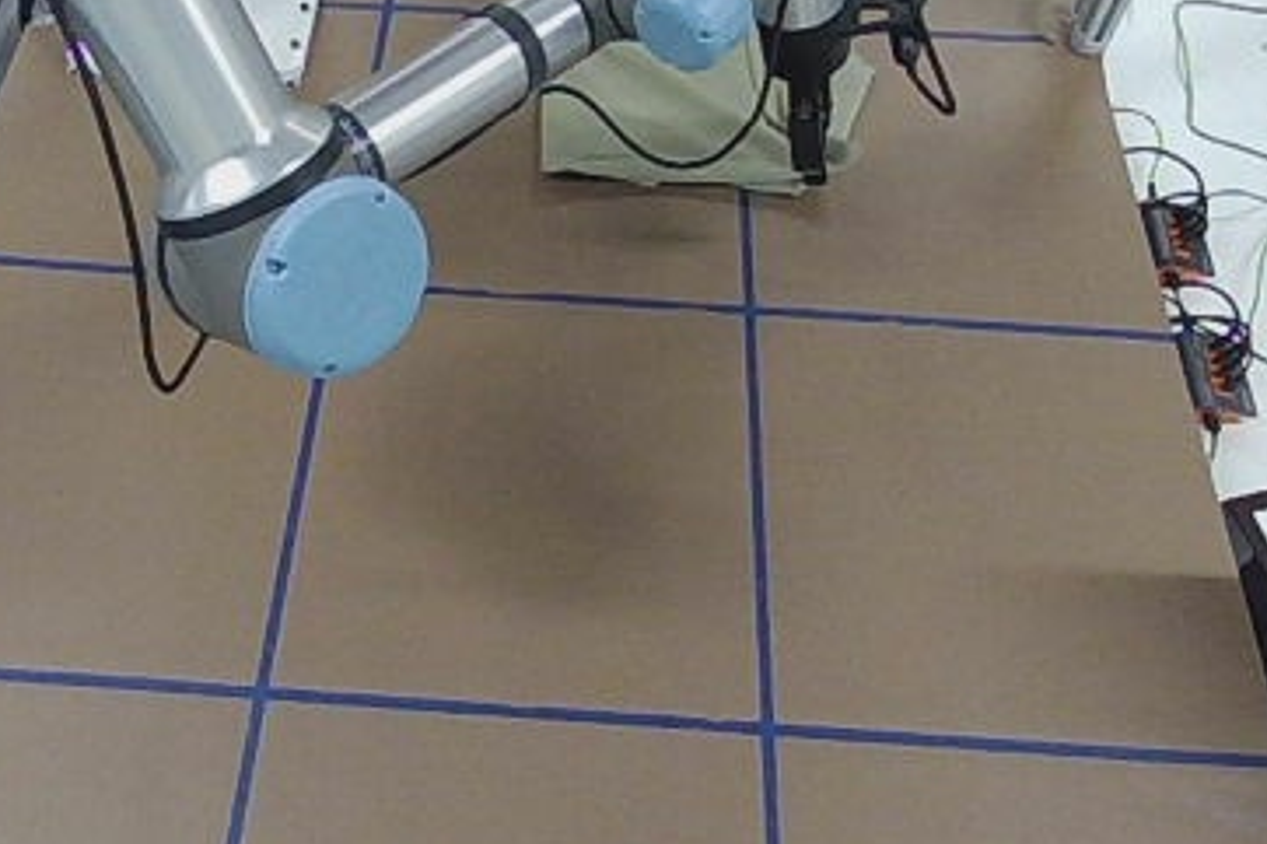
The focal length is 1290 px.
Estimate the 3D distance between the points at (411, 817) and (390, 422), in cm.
34.4
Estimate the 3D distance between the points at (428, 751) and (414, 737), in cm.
1.6
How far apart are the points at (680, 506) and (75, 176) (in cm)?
70.4
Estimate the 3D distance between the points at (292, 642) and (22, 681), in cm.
21.2
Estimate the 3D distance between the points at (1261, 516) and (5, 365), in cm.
114.2
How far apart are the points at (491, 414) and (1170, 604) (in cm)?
58.7
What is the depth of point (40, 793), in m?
0.975
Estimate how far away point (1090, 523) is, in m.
1.105
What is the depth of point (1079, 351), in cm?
120.5
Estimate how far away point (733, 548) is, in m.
1.091
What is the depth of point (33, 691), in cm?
101.7
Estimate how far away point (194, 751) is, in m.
0.995
